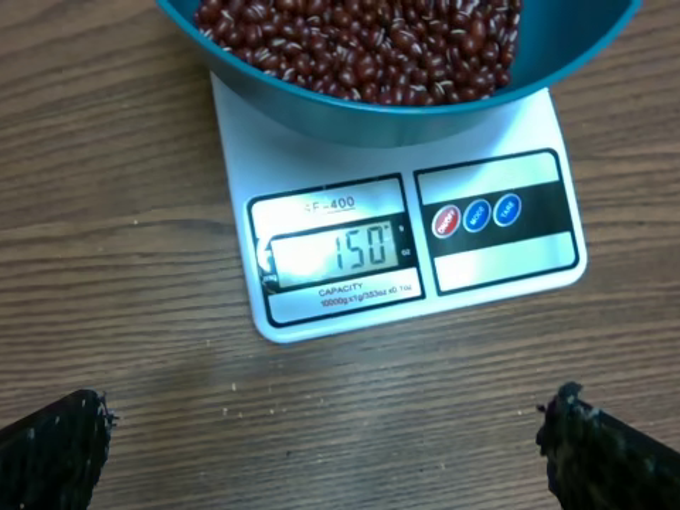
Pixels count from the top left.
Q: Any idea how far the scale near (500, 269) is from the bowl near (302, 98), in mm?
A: Approximately 127 mm.
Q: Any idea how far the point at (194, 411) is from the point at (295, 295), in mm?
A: Approximately 67 mm.
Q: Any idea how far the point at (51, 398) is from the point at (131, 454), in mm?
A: Approximately 42 mm.
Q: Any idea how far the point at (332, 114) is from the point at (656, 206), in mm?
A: Approximately 196 mm.
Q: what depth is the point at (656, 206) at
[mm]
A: About 234 mm from the camera.
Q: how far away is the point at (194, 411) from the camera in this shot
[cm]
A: Roughly 19.7 cm from the viewpoint.
